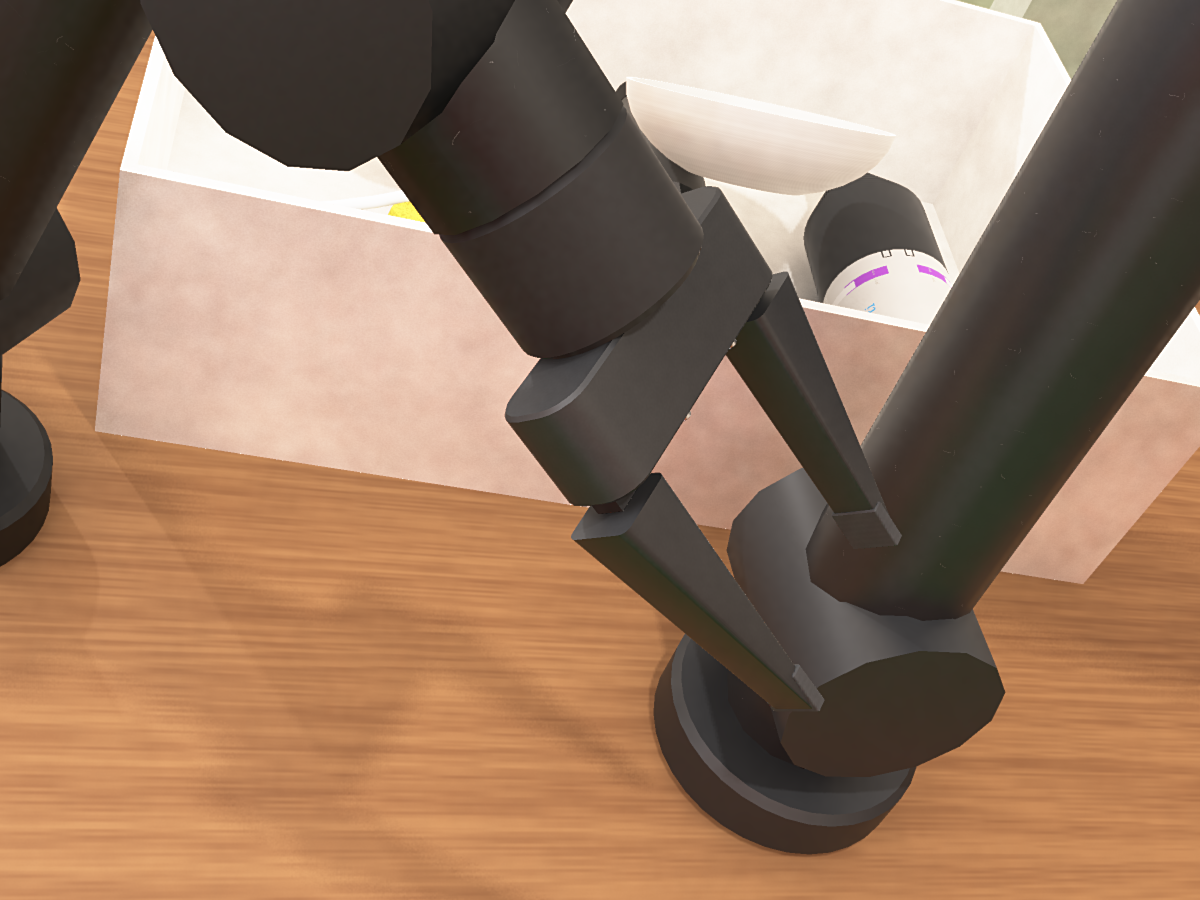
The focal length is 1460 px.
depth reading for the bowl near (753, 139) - 0.837 metres
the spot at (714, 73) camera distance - 1.090 metres
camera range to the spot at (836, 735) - 0.657 metres
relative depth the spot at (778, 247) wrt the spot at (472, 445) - 0.285 metres
